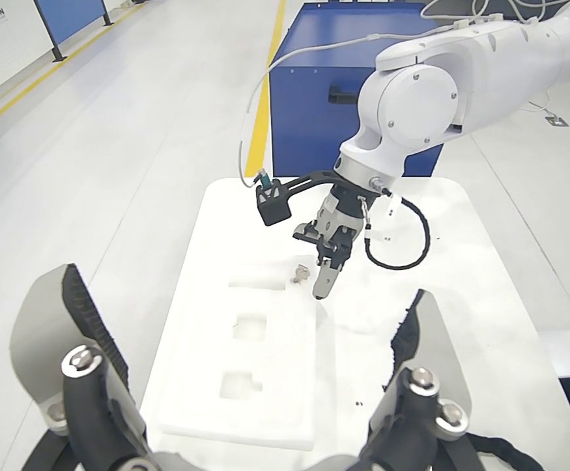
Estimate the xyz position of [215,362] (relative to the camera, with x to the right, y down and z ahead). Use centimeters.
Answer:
(-9.8, 18.0, 42.1)

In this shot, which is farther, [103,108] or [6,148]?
[103,108]

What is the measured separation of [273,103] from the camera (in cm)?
76.8

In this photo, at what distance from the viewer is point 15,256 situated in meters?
1.413

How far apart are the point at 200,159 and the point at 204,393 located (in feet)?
5.808

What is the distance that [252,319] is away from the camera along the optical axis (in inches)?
18.70

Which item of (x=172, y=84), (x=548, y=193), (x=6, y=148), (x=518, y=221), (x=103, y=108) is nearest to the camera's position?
(x=518, y=221)

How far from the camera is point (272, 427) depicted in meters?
0.352

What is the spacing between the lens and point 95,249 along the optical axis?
1.441 meters

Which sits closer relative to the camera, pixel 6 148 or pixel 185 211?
pixel 185 211

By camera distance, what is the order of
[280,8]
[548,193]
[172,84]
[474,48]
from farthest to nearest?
[280,8] → [172,84] → [548,193] → [474,48]

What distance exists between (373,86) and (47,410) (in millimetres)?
385

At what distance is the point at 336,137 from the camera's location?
0.793 metres

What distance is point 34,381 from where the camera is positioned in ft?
0.243

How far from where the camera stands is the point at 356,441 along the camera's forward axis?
37.6cm

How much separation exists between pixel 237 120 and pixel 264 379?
217.0cm

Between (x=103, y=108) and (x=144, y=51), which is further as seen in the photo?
(x=144, y=51)

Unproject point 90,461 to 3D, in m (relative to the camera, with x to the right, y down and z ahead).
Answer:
(-0.042, 0.049, 0.057)

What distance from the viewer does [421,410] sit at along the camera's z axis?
76 mm

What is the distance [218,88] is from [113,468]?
116.67 inches

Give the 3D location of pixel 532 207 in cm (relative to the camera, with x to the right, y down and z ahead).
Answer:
(125.4, -14.0, 167.1)

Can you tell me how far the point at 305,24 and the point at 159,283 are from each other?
42.07 inches

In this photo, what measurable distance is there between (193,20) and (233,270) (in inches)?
186.27
